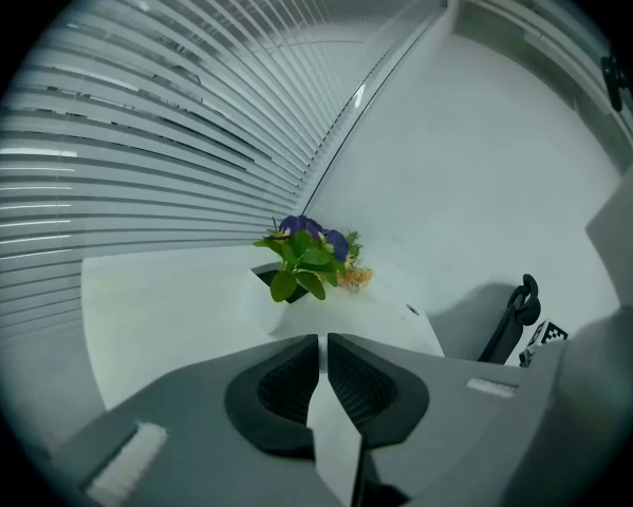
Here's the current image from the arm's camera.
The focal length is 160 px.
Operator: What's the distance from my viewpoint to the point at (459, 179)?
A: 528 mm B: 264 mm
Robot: A: 528 mm
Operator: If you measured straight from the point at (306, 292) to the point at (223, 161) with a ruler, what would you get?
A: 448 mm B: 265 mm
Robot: B: 265 mm
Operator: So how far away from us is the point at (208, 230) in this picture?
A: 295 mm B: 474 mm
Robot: A: 295 mm
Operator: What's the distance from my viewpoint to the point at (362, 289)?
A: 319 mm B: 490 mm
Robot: B: 490 mm
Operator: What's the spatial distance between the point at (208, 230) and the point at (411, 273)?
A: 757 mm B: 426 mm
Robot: A: 757 mm
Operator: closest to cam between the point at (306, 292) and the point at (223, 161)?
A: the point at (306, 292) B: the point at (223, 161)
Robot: A: the point at (306, 292)
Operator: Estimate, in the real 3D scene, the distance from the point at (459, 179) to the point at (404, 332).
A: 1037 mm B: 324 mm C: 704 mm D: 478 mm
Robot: C: 704 mm
